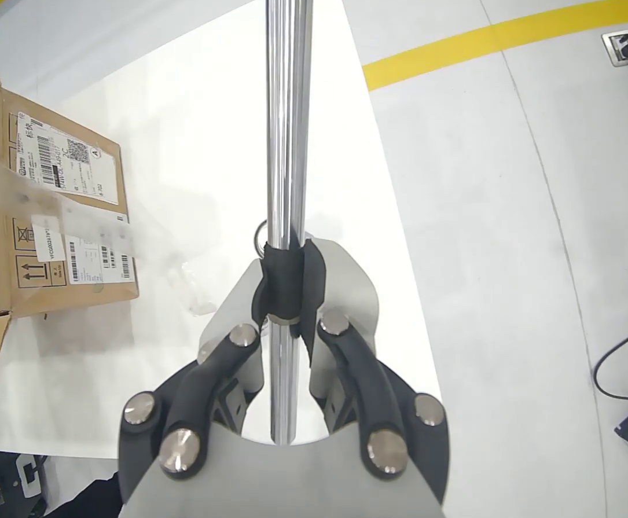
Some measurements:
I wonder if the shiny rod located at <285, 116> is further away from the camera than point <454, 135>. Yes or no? no
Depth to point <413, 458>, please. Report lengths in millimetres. 63 millimetres
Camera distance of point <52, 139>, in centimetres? 28.6 centimetres
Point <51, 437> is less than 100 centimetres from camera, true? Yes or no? yes
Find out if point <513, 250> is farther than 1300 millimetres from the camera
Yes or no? no
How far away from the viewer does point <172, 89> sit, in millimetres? 379 millimetres
